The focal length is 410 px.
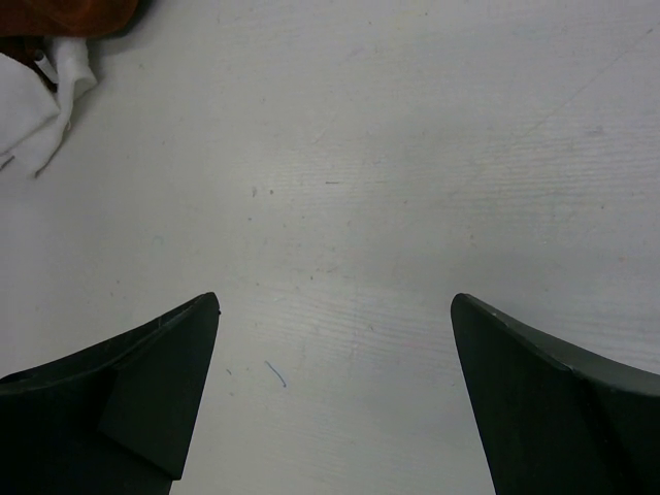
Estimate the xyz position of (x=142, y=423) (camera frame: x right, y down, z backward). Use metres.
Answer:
(-0.045, 0.039, -0.092)

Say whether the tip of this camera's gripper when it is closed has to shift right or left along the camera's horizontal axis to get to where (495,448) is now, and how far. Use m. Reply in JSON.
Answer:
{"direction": "right", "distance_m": 0.044}

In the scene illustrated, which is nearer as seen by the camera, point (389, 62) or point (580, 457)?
point (580, 457)

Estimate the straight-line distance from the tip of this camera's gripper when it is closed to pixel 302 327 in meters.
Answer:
0.140

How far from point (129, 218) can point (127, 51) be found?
0.470 ft

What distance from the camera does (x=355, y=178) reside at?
26.1 centimetres

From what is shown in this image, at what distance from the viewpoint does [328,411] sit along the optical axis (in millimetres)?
279

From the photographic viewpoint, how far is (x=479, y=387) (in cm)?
12.2

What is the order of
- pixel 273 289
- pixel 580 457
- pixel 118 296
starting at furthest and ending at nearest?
1. pixel 118 296
2. pixel 273 289
3. pixel 580 457

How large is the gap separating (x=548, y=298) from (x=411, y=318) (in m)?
0.077

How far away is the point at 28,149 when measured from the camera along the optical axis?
406 millimetres

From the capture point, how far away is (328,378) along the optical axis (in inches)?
10.91

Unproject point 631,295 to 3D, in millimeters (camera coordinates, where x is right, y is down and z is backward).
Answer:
(147, 21, -201)

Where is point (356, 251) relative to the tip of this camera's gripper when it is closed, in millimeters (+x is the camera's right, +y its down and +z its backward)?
(13, -20, -114)

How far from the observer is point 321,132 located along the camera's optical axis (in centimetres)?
27.0

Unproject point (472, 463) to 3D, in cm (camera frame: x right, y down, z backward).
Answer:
(8.0, 12.5, -23.9)

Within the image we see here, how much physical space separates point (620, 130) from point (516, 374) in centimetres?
16.8

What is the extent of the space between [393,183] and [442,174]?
0.030 metres

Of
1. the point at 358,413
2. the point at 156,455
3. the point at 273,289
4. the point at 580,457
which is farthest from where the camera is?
the point at 273,289

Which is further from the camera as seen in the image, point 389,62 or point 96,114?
point 96,114

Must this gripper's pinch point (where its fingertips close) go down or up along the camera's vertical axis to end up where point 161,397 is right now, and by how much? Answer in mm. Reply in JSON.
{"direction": "down", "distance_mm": 18}

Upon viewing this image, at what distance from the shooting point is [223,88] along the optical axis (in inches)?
11.92

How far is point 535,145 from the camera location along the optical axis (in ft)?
0.709

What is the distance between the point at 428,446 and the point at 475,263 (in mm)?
117

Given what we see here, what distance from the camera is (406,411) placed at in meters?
0.255

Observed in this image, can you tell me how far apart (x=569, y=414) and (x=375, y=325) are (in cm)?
18.8

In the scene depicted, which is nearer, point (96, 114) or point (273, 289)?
point (273, 289)
